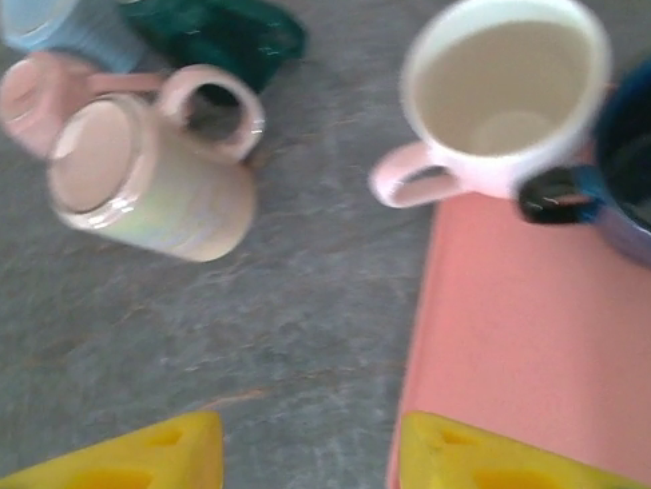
From the camera's viewpoint, the closer of the white mug @ (x=503, y=74) and the surface at (x=302, y=397) is the white mug @ (x=503, y=74).
From the camera's viewpoint, the closer of the surface at (x=570, y=354) and the surface at (x=284, y=230) is the surface at (x=570, y=354).
From the camera's viewpoint, the closer of the surface at (x=44, y=213) and the surface at (x=183, y=456) is the surface at (x=183, y=456).
